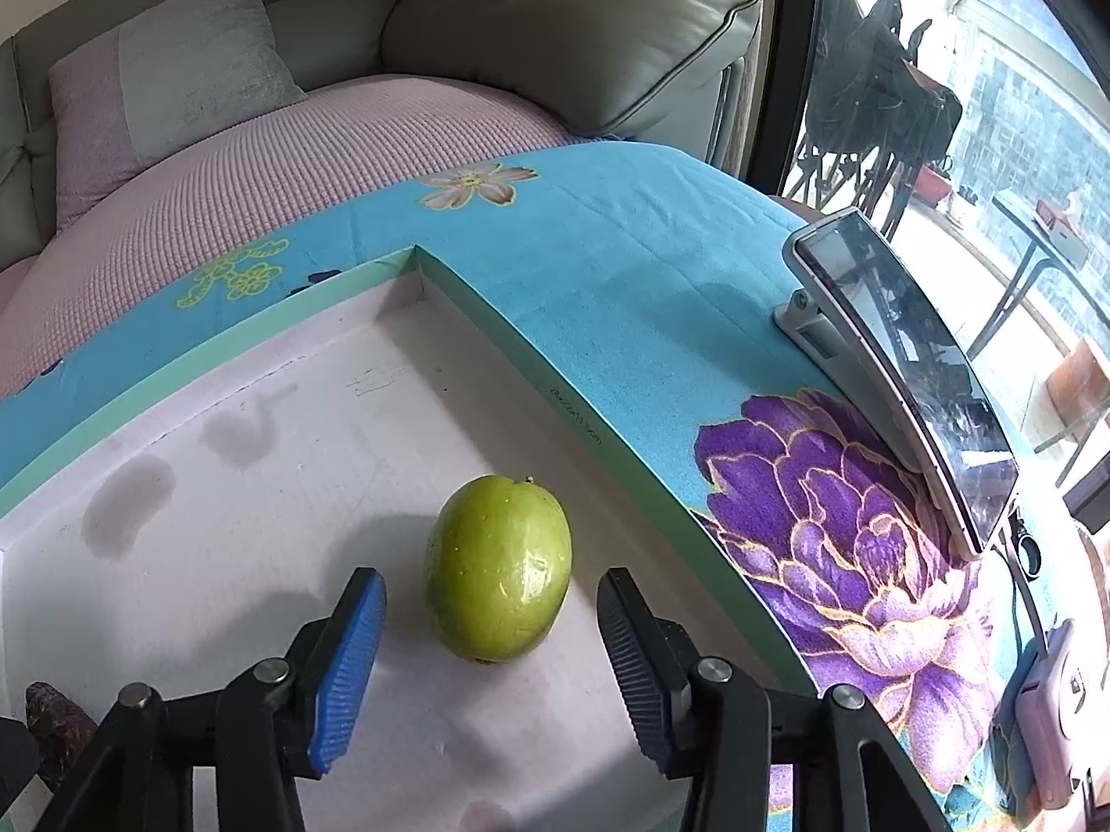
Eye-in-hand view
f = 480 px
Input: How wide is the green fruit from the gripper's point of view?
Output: 3.8 cm or so.
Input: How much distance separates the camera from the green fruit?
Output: Estimated at 11.2 cm.
